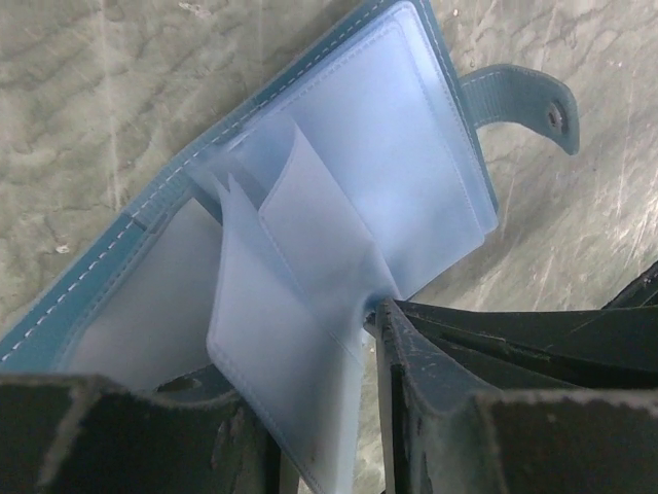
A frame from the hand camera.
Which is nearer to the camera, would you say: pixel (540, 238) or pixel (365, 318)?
pixel (365, 318)
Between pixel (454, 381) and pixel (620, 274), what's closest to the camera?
pixel (454, 381)
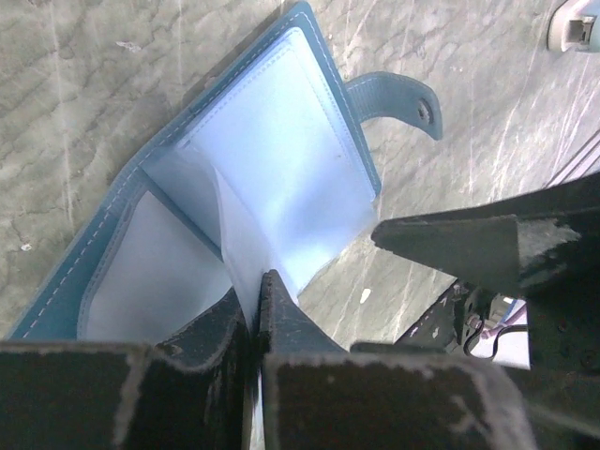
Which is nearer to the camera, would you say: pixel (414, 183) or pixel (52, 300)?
pixel (52, 300)
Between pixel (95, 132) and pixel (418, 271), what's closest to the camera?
pixel (95, 132)
